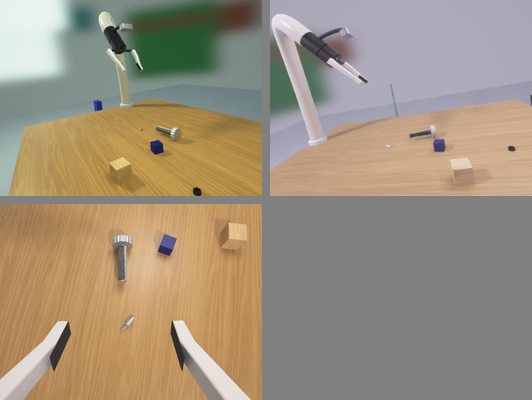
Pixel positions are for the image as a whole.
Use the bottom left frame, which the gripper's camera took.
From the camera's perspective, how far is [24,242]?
46.3 cm

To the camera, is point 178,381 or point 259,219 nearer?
point 178,381

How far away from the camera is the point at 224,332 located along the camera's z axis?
0.44 m

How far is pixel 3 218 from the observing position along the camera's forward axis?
0.47 metres

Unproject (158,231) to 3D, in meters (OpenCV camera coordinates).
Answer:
(0.068, -0.177, 0.487)

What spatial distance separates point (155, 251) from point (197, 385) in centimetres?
31.6

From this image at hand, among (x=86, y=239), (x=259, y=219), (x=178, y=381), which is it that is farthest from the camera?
(x=259, y=219)

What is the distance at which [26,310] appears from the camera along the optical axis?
1.395ft

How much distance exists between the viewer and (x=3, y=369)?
39.5 centimetres

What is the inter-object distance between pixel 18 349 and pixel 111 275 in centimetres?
25.6

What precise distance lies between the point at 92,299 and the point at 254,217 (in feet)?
1.54

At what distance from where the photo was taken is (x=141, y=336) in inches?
16.72

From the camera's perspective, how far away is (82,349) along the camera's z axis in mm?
412

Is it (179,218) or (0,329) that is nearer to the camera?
(0,329)

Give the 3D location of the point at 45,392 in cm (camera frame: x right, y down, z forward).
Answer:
(-17.2, 18.3, 38.9)

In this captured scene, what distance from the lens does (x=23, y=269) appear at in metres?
0.45

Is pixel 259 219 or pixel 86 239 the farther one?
pixel 259 219

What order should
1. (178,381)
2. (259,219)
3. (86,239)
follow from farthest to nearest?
1. (259,219)
2. (86,239)
3. (178,381)

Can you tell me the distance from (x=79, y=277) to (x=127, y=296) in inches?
4.74

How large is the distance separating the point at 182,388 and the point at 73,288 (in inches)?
12.59

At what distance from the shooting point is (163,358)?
0.42 meters

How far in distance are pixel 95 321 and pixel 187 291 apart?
224 millimetres

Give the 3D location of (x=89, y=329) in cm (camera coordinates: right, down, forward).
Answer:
(-9.1, 6.1, 42.2)
